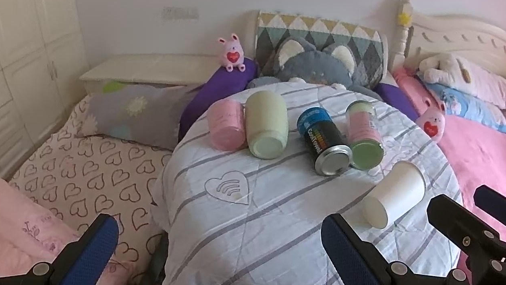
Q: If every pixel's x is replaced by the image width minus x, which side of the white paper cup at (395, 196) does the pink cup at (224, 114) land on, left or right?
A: right
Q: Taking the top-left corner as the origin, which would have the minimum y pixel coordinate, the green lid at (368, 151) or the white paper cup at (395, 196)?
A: the green lid
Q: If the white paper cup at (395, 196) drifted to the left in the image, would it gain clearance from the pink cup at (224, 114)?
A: no
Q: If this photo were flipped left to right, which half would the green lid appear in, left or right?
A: left
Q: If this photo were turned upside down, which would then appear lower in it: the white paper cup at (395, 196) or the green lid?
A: the green lid
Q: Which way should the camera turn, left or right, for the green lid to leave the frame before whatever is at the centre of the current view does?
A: left
